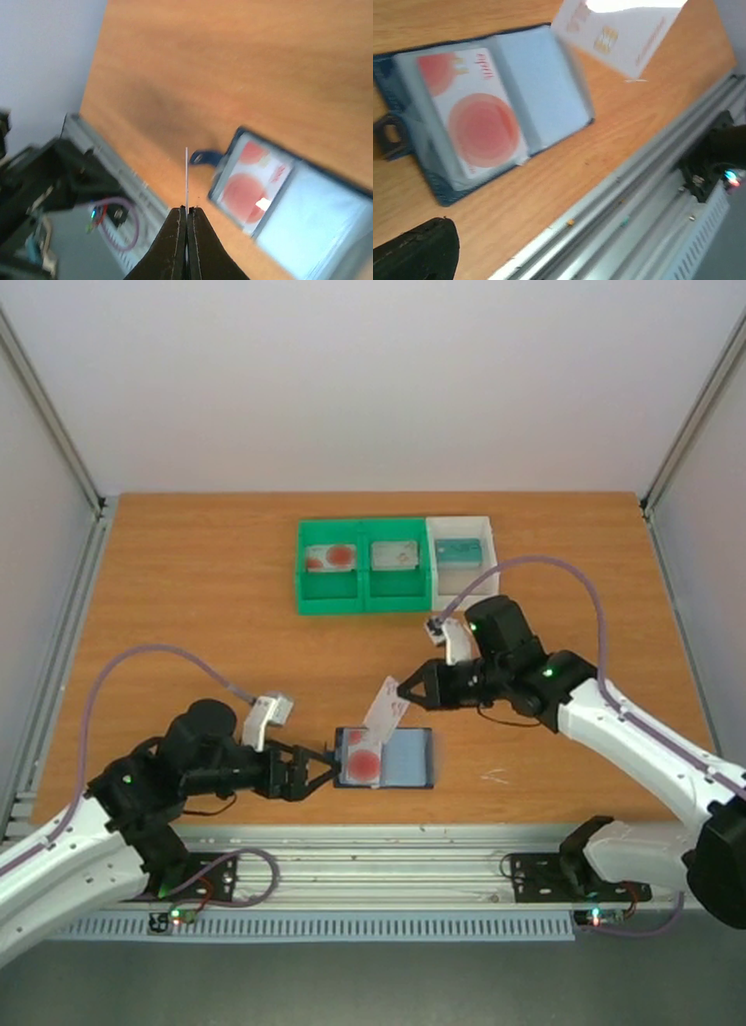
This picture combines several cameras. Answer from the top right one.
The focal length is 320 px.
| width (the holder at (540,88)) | 0.101 m |
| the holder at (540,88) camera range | 0.261 m |
